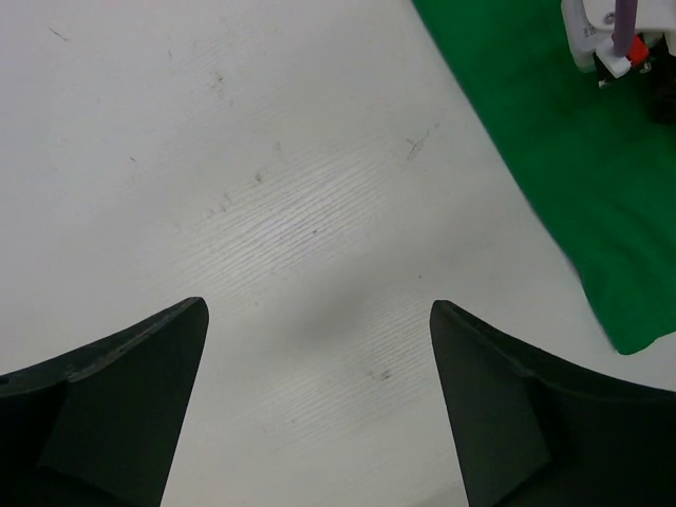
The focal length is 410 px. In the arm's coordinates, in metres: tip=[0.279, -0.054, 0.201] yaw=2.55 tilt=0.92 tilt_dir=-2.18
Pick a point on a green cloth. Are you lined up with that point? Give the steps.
Green cloth: at (581, 147)
Where the gripper would land if lowered vertically: (321, 289)
Gap right in the picture: about 0.210 m
Gap up in the picture: about 0.116 m
Picture right, in the arm's axes = (cos(yaw), sin(yaw)) = (cos(2.55), sin(2.55)) = (-0.830, 0.558)
Picture up, in the arm's axes = (-sin(yaw), cos(yaw)) = (-0.558, -0.830)
Move = gap right * picture right + gap up * picture up = 0.210 * (-0.830, 0.558) + 0.116 * (-0.558, -0.830) = (-0.239, 0.021) m
Target = tip + move = (0.279, -0.054) + (-0.239, 0.021) = (0.040, -0.033) m
Distance to move = sqrt((-0.239)^2 + 0.021^2) = 0.240 m
Lined up (within 0.02 m)? 0.240 >= 0.02, so no
